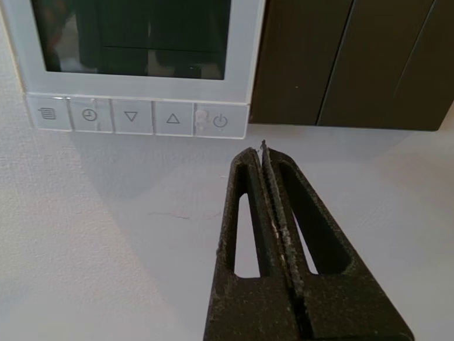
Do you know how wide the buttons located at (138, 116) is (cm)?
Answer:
1.5 centimetres
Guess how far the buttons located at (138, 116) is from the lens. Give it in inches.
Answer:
5.7 inches
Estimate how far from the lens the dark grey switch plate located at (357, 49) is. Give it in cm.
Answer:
13.8 centimetres
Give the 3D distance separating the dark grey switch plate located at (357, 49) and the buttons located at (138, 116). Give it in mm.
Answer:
85 millimetres
